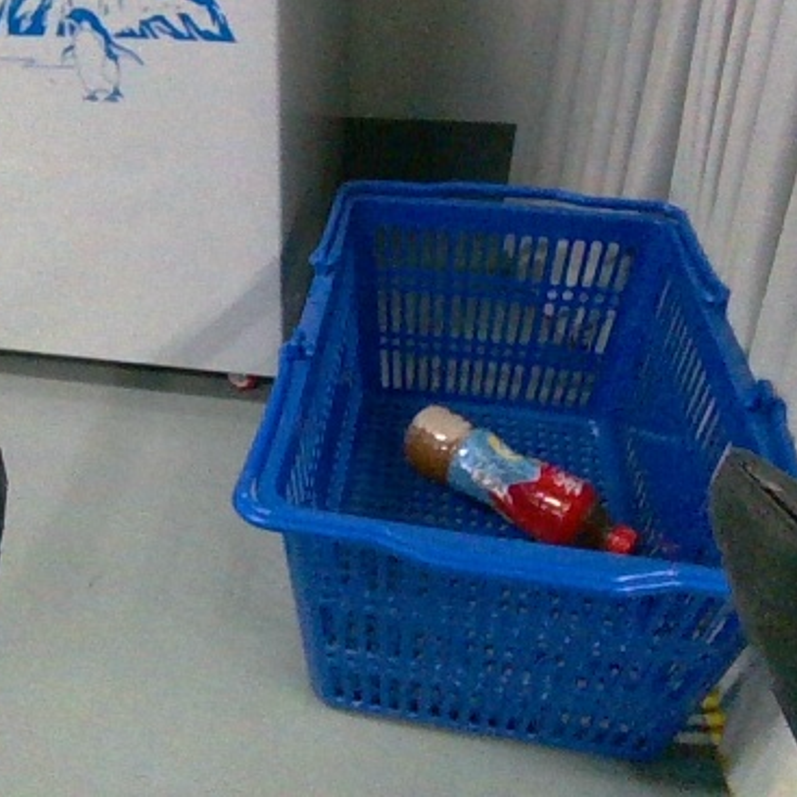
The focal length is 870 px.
Find the true width of the bottle at (552, 504). [metres]
=> About 0.055 m.
Camera distance of the blue basket at (557, 318)? [metres]
=> Approximately 0.824 m.
Need to know how long the bottle at (552, 504) is before moving on. [metres]
=> I make the bottle at (552, 504) about 0.210 m.
